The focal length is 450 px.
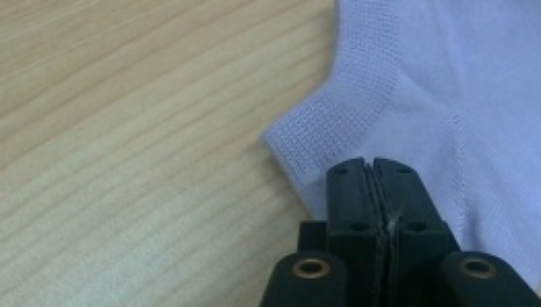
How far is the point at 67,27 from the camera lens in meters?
0.147

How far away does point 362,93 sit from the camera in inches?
4.25

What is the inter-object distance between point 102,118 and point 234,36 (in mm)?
45

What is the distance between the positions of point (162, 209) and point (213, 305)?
28 mm

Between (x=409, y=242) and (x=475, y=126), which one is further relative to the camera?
(x=475, y=126)

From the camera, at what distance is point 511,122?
0.104 metres

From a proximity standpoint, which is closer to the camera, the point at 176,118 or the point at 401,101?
the point at 401,101

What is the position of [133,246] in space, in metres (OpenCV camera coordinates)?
(-0.033, 0.023, 0.111)

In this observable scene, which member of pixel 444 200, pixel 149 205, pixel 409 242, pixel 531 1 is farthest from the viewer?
pixel 531 1

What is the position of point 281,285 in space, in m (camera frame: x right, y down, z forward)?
(0.002, 0.020, 0.066)

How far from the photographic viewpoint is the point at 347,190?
0.085m

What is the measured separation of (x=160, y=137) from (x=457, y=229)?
0.080 metres

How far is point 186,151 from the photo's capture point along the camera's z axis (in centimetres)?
12.3

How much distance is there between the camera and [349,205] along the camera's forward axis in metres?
0.081

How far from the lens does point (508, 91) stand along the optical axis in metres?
0.111

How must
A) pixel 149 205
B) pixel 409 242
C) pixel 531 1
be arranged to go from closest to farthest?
pixel 409 242 < pixel 149 205 < pixel 531 1

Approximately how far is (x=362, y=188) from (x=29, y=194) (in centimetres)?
8.5

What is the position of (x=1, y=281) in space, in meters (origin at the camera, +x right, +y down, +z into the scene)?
(-0.062, 0.030, 0.109)

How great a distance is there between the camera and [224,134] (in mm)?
124

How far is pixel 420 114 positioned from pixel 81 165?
0.288ft

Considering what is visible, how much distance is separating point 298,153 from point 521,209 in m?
0.051

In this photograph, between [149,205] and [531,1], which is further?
[531,1]

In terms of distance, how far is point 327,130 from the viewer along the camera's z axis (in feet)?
0.338
